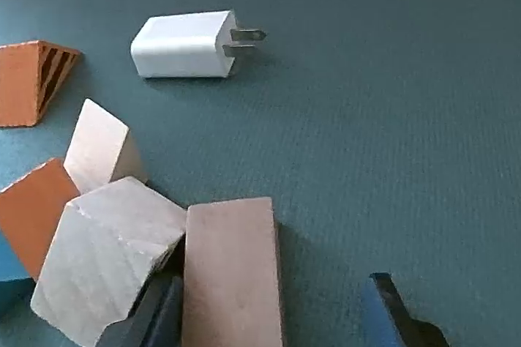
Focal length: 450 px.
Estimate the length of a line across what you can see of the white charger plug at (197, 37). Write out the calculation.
Physical span ≈ 3.1 cm
Edges: (197, 13), (198, 79)
Apparent span = √((198 - 197)² + (79 - 13)²) = 66 px
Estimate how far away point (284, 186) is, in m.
0.161
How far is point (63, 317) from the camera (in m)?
0.114
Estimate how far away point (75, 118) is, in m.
0.201
